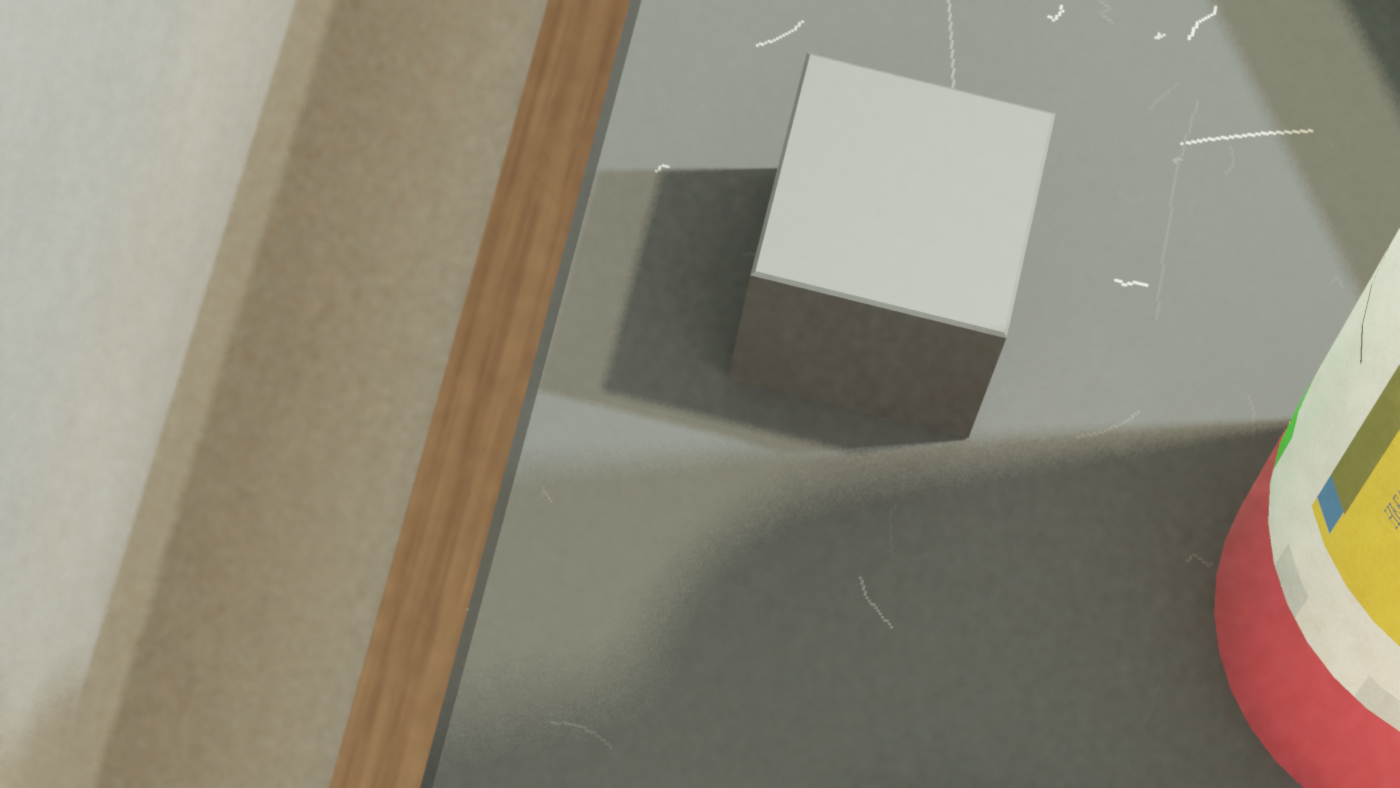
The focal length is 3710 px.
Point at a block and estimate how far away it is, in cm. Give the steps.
Position in the image: (891, 245)
Edge pixels: (853, 409), (932, 84)
Size in pixels = √((932 - 853)² + (409 - 84)²) = 334 px
True size ≈ 5.6 cm
Depth = focal length · true size / size in pixels = 3710 · 5.6 / 334 = 62.2 cm
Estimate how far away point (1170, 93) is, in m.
0.640
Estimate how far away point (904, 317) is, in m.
0.575
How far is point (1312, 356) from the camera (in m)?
0.622
